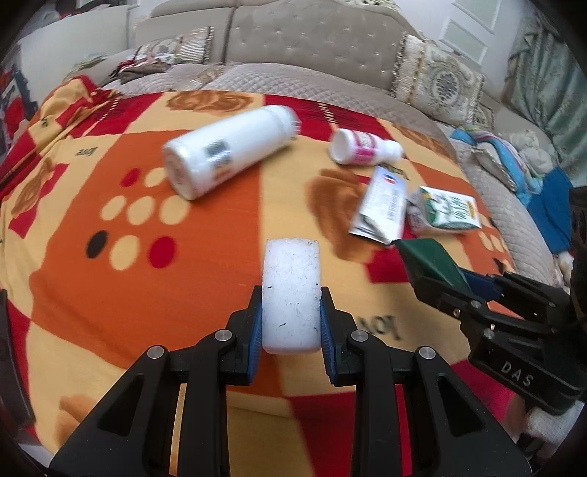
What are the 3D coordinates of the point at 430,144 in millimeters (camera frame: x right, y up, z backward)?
(383, 263, -493)

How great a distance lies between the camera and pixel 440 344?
0.605 feet

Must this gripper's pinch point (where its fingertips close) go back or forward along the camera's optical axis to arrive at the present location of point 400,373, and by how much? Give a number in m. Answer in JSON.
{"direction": "back", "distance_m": 0.066}

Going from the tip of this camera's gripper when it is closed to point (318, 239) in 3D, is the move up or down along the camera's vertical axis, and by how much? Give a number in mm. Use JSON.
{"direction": "up", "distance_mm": 36}

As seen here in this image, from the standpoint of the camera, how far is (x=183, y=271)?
7.44 inches

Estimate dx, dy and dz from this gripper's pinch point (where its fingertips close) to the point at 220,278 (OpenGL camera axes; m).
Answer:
(-0.062, 0.001, -0.062)

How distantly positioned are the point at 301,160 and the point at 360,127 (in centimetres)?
22.8

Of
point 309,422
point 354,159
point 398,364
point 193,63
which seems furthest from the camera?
point 193,63

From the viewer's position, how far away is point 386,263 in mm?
233

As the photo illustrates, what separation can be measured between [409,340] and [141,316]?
9.80 inches

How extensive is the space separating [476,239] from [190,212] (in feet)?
1.437

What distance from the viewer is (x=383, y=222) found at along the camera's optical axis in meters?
0.239

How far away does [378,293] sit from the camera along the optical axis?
0.688 feet

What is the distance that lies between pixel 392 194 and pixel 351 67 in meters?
1.497

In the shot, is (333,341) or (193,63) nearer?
(333,341)

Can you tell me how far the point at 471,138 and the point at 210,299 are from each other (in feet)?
5.656

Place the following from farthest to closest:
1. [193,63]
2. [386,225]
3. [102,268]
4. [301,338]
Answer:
[193,63] → [386,225] → [102,268] → [301,338]

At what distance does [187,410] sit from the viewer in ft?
0.146

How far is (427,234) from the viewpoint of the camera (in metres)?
0.264

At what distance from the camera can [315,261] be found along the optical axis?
12.4 cm

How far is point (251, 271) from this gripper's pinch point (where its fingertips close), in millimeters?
80

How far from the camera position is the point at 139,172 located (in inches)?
9.97

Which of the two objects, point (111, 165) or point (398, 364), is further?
point (111, 165)

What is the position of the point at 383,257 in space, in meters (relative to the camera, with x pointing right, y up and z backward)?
(0.104, -0.018, -0.237)

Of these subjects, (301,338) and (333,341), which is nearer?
(333,341)

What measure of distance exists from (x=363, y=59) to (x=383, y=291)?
5.428ft

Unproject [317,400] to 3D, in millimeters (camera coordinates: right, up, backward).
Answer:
(21, -124, -143)
